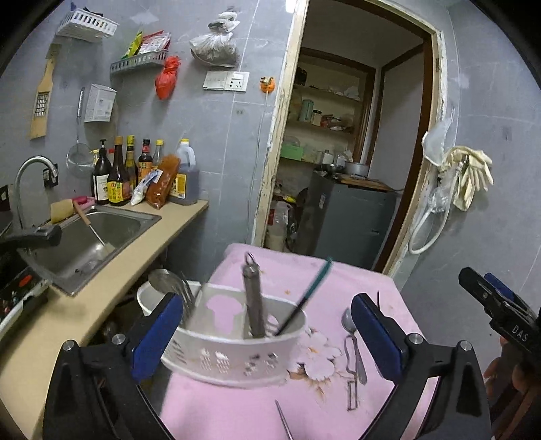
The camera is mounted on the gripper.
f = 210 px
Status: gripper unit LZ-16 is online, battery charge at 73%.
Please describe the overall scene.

The scene is a kitchen with grey tiled walls, where a counter with a sink and several bottles stands on the left. A pink-covered table holds a white basket and a number of loose utensils. Behind it, an open doorway reveals shelves and a dark appliance.

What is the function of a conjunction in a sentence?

A conjunction joins words, phrases, or clauses together.

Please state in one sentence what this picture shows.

The picture shows a kitchen with a sink and counter on the left, a table bearing a white basket of utensils, and dark gripper parts along the lower edge.

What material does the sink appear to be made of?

Stainless steel or similar metal

Depth reading at the white caddy at (233, 341)?

17.2 cm.

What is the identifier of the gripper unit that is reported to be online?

LZ-16

